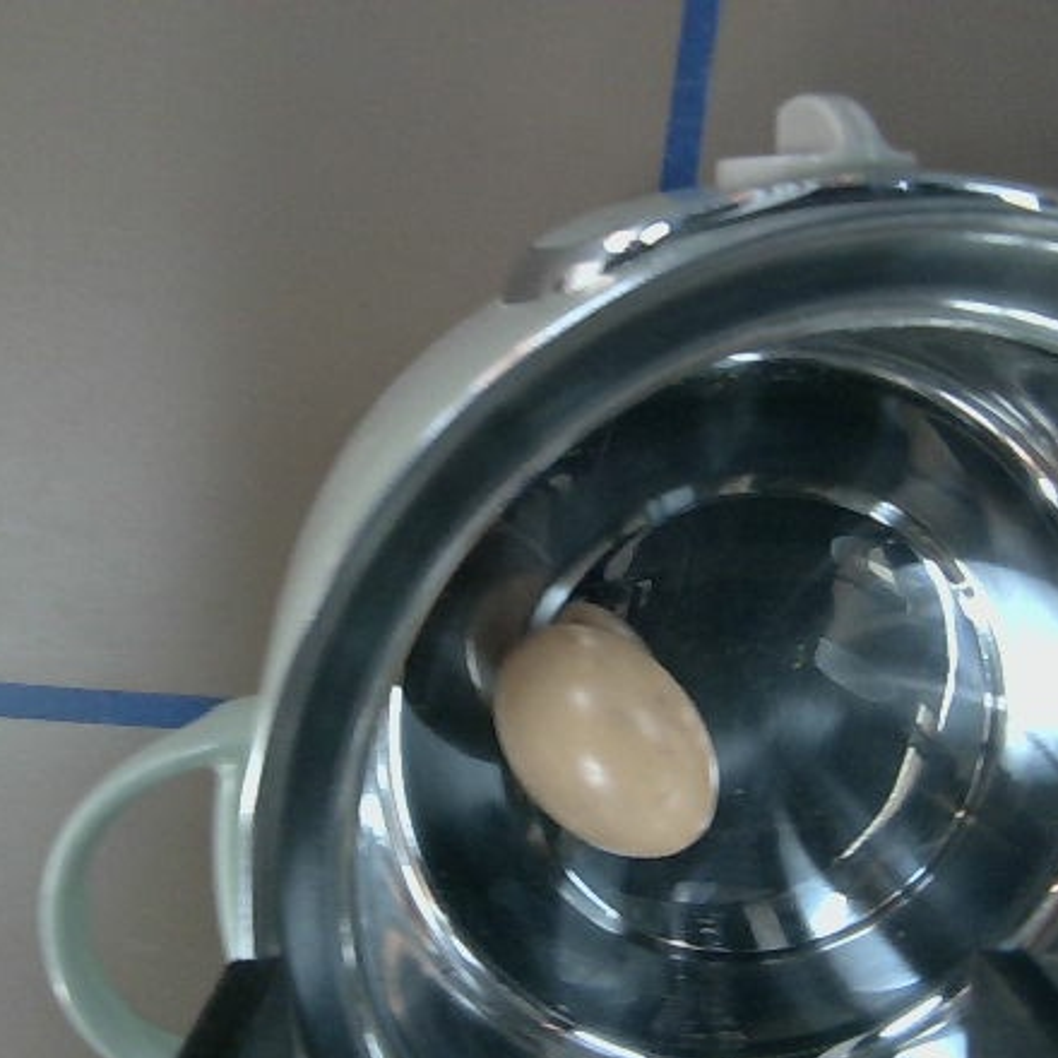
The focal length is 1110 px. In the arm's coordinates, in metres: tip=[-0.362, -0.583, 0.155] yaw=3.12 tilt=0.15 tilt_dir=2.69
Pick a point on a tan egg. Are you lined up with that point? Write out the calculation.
Tan egg: at (604, 739)
Where the gripper would land: (537, 772)
Offset right in the picture ≈ 0.015 m
Offset up in the picture ≈ 0.008 m
Picture right, in the arm's axes = (cos(yaw), sin(yaw)) = (cos(3.12), sin(3.12)) = (-1.000, 0.022)
Picture up, in the arm's axes = (-sin(yaw), cos(yaw)) = (-0.022, -1.000)
Move = offset right × picture right + offset up × picture up = 0.015 × (-1.000, 0.022) + 0.008 × (-0.022, -1.000) = (-0.015, -0.008) m
Goal = tip + move = (-0.362, -0.583) + (-0.015, -0.008) = (-0.377, -0.591) m
Distance to move = √((-0.015)² + (-0.008)²) = 0.017 m
Lined up (within 0.02 m)? 0.017 < 0.02, so yes
